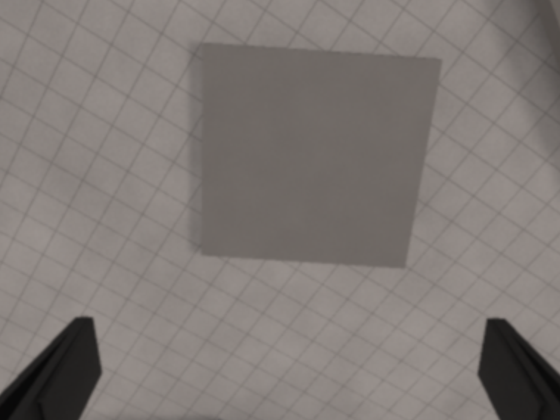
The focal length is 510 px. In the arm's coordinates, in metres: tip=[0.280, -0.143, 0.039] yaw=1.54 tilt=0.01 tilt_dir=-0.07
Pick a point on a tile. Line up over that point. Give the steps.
Tile: at (313, 154)
Where the gripper would land: (288, 204)
Gap right in the image ~ 0.007 m
Gap up in the image ~ 0.017 m
Image right, in the arm's axes = (cos(yaw), sin(yaw)) = (cos(1.54), sin(1.54)) = (0.031, 1.000)
Image up, in the arm's axes = (-sin(yaw), cos(yaw)) = (-1.000, 0.031)
Move = gap right * image right + gap up * image up = 0.007 * (0.031, 1.000) + 0.017 * (-1.000, 0.031) = (-0.017, 0.008) m
New position = tip + move = (0.280, -0.143) + (-0.017, 0.008) = (0.263, -0.135) m
Length of the move = sqrt((-0.017)**2 + 0.008**2) = 0.019 m
Lined up to begin with (within 0.02 m)? 0.019 < 0.02, so yes
